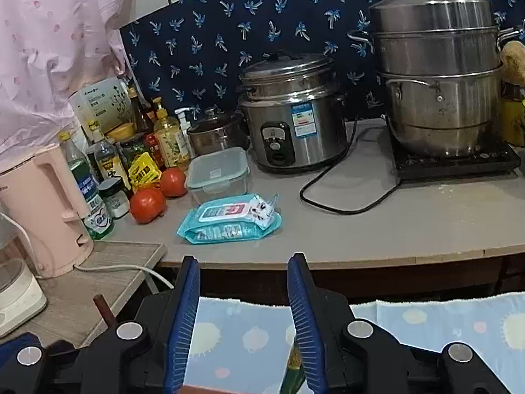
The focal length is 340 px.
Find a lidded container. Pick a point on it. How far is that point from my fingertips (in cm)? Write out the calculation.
Where the fingertips would meet: pixel (246, 275), depth ≈ 12.9 cm
Lidded container: pixel (218, 169), depth ≈ 78.2 cm
Ahead = object depth − fingertip depth = 78.2 − 12.9 = 65.3 cm
Right of the fingertips ≈ -5.9 cm
Down from the fingertips ≈ -6.6 cm
Straight-line distance = √(ahead² + right² + down²) = √(65.3² + (-5.9)² + (-6.6)²) = 65.9 cm
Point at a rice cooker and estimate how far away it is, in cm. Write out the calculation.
Pixel: (291, 121)
Opposite edges: (247, 124), (341, 102)
Apparent size = √((341 − 247)² + (124 − 102)²) = 97 px
Physical size ≈ 23.0 cm
Depth = focal length × physical size ÷ apparent size = 340 × 23.0 ÷ 97 = 80.6 cm
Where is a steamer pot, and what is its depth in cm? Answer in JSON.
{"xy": [436, 68], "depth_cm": 51.3}
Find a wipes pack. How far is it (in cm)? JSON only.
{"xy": [231, 220], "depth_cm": 62.0}
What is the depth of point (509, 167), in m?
0.53
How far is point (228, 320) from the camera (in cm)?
46.7
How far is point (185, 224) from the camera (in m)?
0.66
